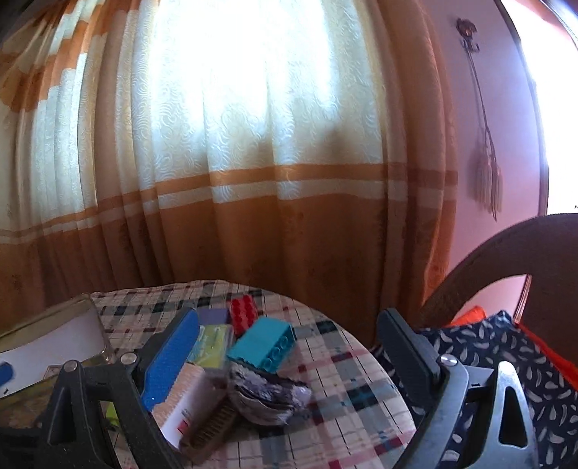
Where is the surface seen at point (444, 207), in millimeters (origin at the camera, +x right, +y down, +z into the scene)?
(336, -63, 425)

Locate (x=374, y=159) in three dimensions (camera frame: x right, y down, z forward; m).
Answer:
(0.155, -0.138, 0.393)

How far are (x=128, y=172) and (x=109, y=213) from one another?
0.437 ft

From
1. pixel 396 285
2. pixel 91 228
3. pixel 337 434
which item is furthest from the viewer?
pixel 91 228

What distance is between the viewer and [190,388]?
15.0cm

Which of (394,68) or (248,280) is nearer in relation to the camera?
(394,68)

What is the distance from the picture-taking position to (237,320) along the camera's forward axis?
0.269m

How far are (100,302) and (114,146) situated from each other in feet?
1.428

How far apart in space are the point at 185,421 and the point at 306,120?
50.2 cm

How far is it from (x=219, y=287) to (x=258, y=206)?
20.8cm

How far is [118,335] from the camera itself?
0.852ft

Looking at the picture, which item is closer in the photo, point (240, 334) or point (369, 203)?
point (240, 334)

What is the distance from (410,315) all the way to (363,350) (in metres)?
0.264

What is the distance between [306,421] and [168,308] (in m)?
0.278

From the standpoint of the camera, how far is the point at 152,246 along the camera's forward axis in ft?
1.841

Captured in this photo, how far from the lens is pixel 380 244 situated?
0.427m

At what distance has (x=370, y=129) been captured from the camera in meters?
0.376

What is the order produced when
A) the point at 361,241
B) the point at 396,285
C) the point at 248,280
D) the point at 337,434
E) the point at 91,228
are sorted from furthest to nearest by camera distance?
the point at 91,228 > the point at 248,280 > the point at 361,241 > the point at 396,285 > the point at 337,434

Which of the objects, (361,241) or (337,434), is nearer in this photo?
(337,434)

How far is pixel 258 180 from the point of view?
50.6 centimetres

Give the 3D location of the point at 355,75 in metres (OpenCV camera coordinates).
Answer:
(0.125, -0.303, 0.357)

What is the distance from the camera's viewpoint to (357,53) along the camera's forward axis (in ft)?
1.099

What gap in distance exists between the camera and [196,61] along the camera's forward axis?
0.425 meters
